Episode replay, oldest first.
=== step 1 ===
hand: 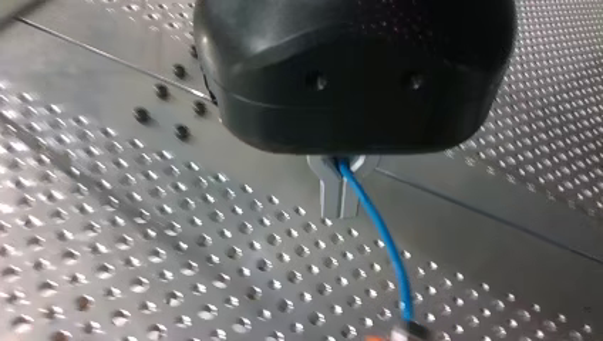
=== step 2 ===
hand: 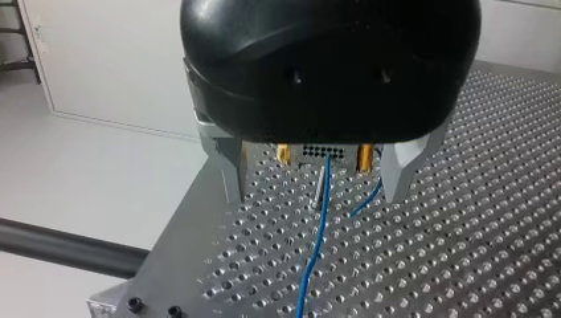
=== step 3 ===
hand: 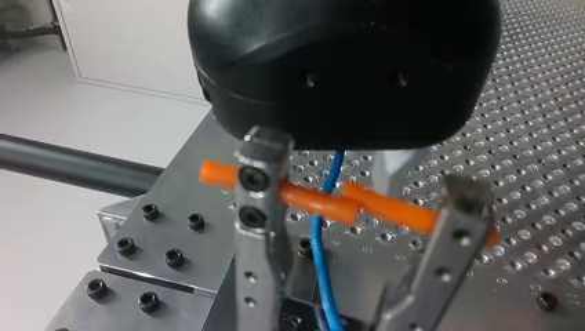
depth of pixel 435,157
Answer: 13.5 inches.
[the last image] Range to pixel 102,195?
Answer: 50.7 inches.
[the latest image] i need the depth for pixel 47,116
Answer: 60.1 inches.
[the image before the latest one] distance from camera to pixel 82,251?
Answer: 14.8 inches.
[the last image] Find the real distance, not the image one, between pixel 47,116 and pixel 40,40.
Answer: 27.1 inches.
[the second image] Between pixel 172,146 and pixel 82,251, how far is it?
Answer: 51.6 inches.
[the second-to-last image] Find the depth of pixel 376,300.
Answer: 13.1 inches.
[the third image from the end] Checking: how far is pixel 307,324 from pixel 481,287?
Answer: 5.3 inches.
